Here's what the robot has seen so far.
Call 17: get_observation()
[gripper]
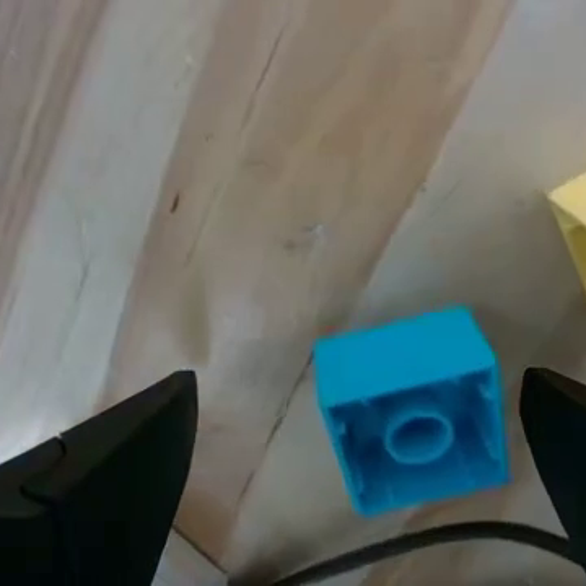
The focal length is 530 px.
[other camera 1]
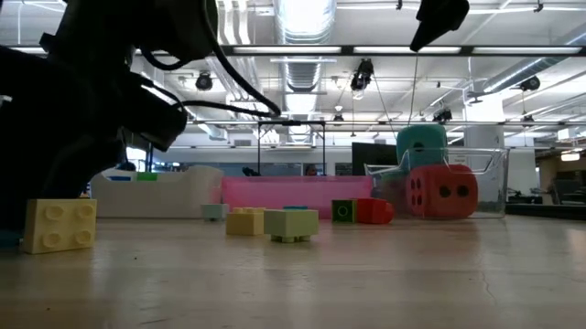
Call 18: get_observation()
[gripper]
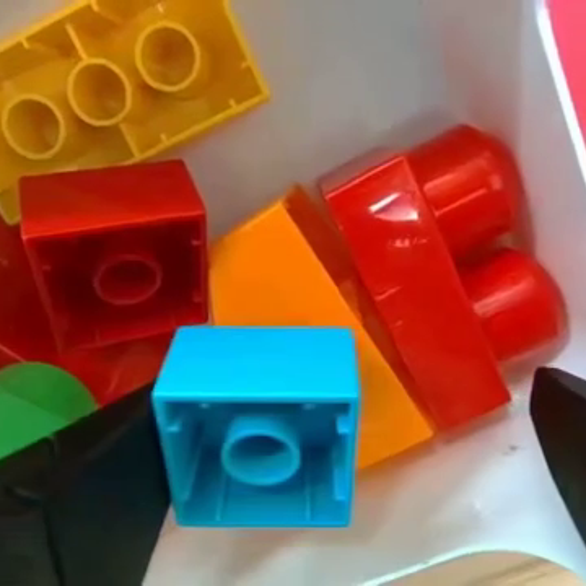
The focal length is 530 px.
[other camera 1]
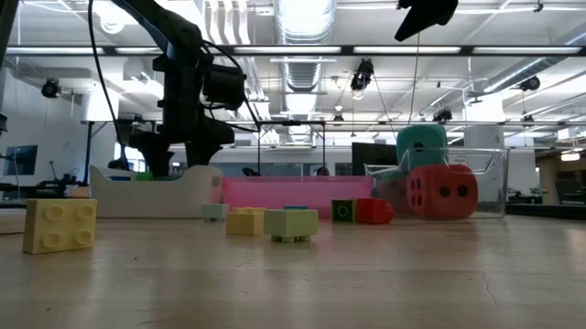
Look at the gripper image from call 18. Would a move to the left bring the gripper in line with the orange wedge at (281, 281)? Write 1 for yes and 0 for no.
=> 1
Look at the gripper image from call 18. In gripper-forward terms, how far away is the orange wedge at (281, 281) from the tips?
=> 0.9 cm
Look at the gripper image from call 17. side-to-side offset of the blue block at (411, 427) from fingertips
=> 0.8 cm to the right
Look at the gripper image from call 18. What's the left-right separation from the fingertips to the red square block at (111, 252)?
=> 5.0 cm to the left
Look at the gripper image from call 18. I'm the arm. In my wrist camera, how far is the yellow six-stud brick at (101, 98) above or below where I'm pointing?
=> 5.7 cm up
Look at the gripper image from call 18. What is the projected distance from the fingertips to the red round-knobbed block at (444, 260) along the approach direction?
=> 1.1 cm
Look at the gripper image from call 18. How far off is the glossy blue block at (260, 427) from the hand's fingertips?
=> 2.9 cm
